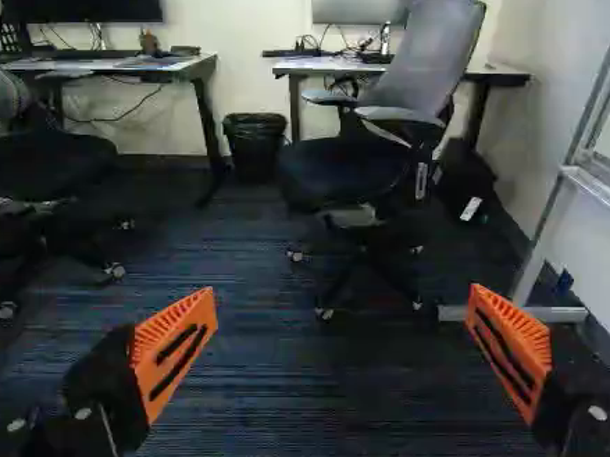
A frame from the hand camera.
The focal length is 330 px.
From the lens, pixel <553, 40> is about 133 cm away.
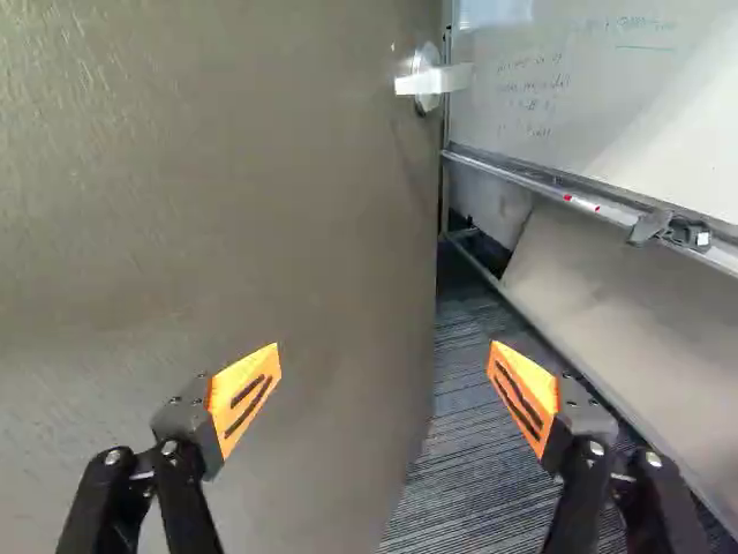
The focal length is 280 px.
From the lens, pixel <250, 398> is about 15 cm away.
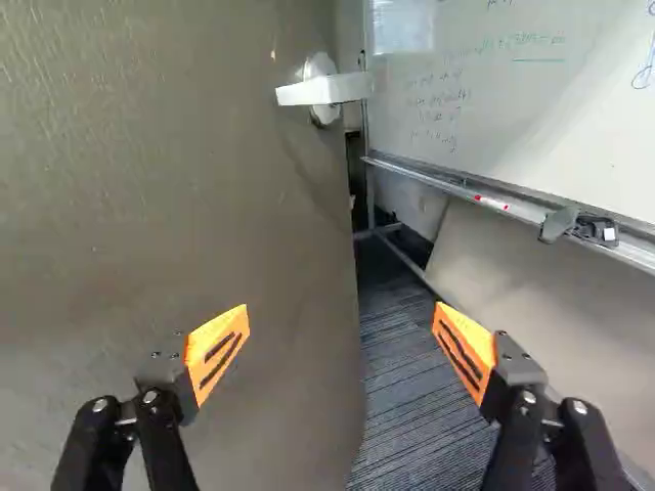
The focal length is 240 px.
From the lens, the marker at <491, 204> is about 76 cm away.
